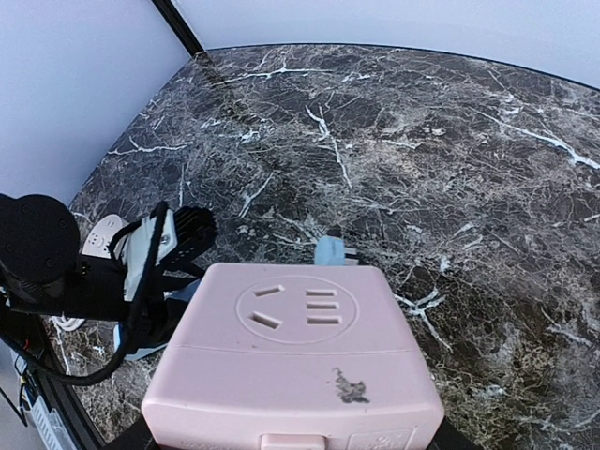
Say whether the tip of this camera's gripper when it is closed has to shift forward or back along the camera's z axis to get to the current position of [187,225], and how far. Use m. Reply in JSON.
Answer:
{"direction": "forward", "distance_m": 0.127}

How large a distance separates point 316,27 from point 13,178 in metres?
0.710

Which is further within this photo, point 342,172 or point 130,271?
point 342,172

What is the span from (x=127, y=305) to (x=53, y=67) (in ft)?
2.056

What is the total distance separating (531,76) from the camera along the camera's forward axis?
32.5 centimetres

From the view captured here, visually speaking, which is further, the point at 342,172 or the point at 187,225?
the point at 342,172

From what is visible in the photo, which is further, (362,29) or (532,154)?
(362,29)

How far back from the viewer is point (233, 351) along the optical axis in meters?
0.065

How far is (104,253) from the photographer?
0.415 m

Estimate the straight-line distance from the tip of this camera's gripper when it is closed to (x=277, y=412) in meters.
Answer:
0.047

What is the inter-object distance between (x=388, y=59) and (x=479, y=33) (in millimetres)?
151

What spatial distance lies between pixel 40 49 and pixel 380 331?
2.611 feet

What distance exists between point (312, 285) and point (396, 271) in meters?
0.211

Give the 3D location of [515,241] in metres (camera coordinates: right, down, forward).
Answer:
(0.207, 0.014, 0.248)

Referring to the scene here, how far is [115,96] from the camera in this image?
0.660m

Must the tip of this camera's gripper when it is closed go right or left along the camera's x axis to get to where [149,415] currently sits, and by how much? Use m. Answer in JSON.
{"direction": "left", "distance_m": 0.028}

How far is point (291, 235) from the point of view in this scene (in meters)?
0.345

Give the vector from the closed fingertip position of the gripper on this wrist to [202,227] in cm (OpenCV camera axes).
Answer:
(-6.3, -5.1, 13.0)

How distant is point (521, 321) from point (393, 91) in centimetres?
32.5

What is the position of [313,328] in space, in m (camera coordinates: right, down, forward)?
(0.005, 0.024, 0.073)

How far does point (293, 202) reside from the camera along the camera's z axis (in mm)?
366

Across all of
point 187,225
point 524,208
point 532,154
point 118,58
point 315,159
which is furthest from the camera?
point 118,58

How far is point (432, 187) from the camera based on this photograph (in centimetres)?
30.8

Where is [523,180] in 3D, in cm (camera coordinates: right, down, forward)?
(23.9, -4.7, 27.0)

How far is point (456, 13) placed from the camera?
35.5 cm

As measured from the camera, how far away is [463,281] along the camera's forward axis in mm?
253

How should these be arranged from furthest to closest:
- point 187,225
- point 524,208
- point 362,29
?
point 362,29, point 524,208, point 187,225
